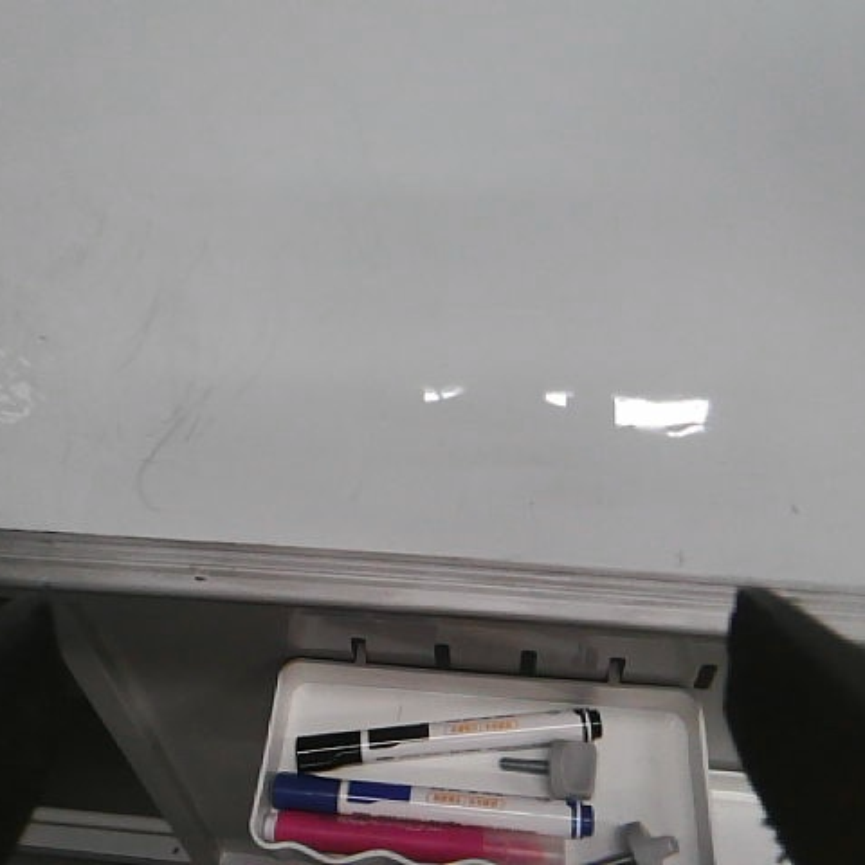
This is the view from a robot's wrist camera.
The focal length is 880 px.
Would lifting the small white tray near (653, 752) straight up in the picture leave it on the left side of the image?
No

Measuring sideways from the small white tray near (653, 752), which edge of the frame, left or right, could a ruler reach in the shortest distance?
Right

